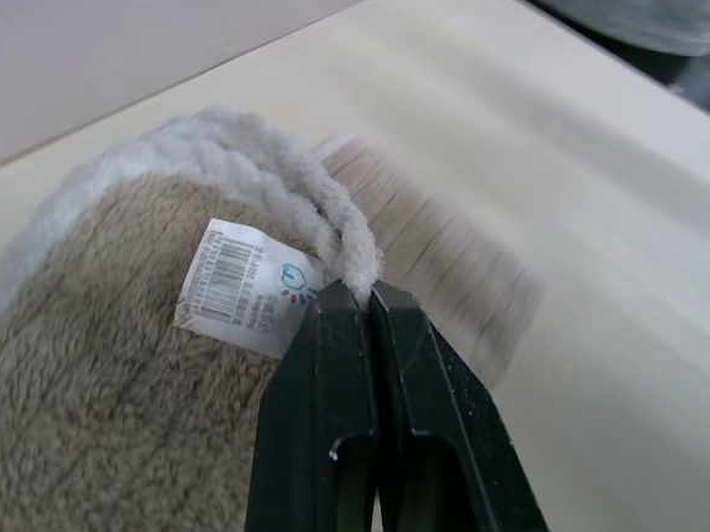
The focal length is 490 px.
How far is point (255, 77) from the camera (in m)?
0.295
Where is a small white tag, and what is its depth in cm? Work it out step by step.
Position in the image: (239, 288)
Opposite edges: (235, 345), (273, 238)
Size in pixels = √((273 − 235)² + (345 − 238)²) = 114 px
Physical size ≈ 2.5 cm
Depth = focal length × physical size / size in pixels = 490 × 2.5 / 114 = 10.7 cm
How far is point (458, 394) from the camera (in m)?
0.065
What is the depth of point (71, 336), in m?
0.101
